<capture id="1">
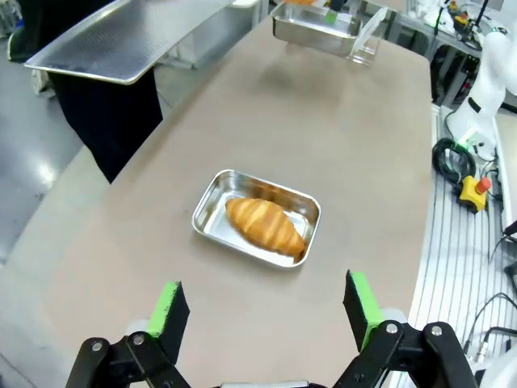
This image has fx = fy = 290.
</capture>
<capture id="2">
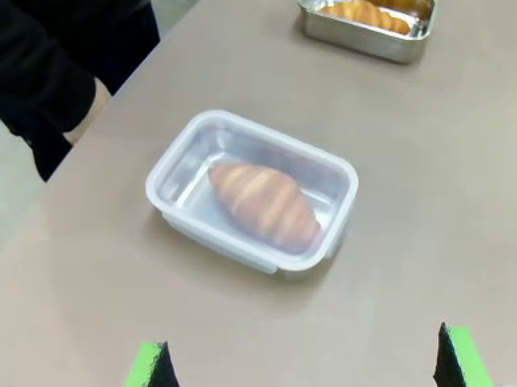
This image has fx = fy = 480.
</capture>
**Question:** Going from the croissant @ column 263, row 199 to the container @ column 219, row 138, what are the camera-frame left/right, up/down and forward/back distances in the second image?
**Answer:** left by 2.1 in, up by 2.7 in, forward by 2.3 in

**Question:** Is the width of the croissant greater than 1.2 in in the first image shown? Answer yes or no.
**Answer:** yes

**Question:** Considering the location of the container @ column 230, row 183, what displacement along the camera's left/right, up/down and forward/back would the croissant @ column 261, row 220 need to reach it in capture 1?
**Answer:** left by 2.1 in, up by 2.4 in, forward by 2.1 in

